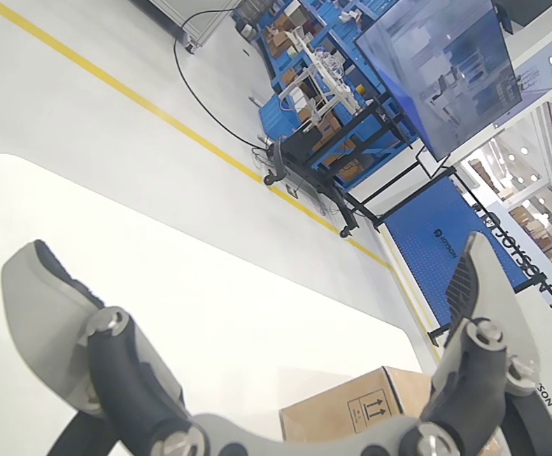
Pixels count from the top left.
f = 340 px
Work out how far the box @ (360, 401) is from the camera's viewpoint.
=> 0.36 m
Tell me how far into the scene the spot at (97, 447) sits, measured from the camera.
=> 0.08 m
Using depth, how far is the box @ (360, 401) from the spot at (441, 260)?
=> 3.37 m
